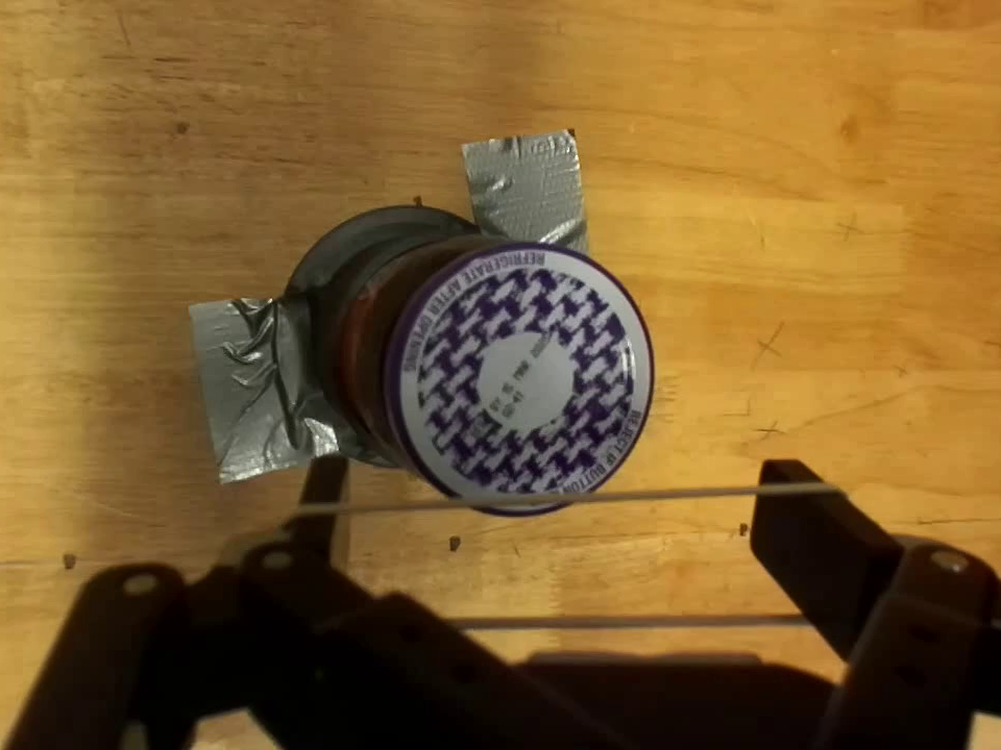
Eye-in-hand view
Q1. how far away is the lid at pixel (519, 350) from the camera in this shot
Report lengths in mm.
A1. Close to 175 millimeters.

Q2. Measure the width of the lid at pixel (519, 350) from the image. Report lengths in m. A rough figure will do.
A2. About 0.06 meters across.

